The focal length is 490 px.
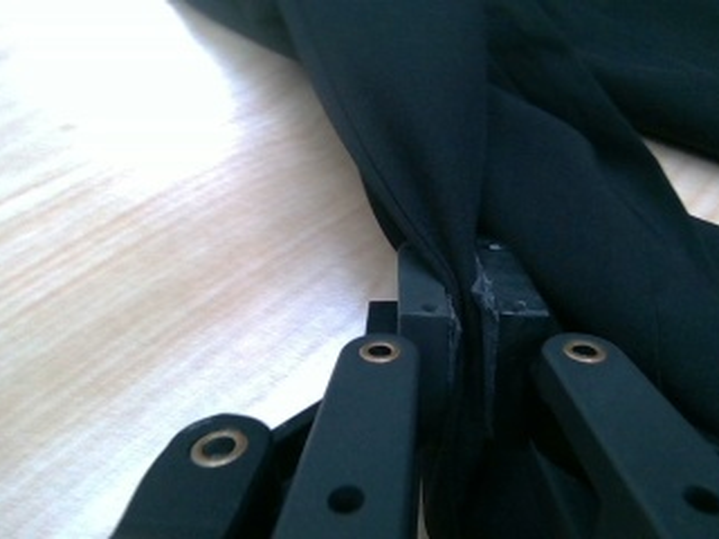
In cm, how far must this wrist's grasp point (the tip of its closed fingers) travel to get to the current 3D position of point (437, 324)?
3.5

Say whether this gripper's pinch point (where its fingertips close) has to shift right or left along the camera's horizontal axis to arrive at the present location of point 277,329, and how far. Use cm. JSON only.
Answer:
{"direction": "left", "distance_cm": 3.8}

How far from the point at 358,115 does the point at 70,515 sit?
9.7 cm

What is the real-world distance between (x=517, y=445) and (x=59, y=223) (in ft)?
0.40

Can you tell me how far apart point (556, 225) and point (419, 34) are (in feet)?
0.17

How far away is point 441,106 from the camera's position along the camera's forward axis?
0.10 metres

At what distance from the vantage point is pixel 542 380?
7.0 centimetres

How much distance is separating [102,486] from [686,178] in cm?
15.2

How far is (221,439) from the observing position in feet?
0.20

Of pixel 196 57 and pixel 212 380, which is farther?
pixel 196 57

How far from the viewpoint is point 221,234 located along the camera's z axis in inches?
4.98

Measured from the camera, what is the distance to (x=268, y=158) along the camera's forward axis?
13.7 cm

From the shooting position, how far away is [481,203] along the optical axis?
105 millimetres

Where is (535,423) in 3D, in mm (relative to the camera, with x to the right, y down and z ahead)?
(28, 24, 74)

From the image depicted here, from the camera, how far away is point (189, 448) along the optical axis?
0.06 m

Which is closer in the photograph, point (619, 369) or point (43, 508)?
point (619, 369)

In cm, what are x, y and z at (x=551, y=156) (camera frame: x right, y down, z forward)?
(4.5, -2.6, 10.9)

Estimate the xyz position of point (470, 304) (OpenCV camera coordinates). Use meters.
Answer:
(0.020, 0.006, 0.085)

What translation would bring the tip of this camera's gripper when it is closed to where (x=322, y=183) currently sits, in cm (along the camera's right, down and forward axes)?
(-2.9, -2.5, 2.2)

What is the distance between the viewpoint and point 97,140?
14.3 centimetres

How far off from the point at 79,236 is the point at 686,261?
141 mm

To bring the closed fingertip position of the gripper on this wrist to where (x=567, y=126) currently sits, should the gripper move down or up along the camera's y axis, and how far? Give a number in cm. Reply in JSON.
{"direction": "up", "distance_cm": 3.7}

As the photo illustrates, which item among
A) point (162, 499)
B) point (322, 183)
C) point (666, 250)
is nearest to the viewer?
point (162, 499)

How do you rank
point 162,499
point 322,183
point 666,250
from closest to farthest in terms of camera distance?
point 162,499, point 666,250, point 322,183

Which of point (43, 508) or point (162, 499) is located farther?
point (43, 508)

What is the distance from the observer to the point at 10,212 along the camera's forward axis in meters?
0.13

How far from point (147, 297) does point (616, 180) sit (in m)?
0.11
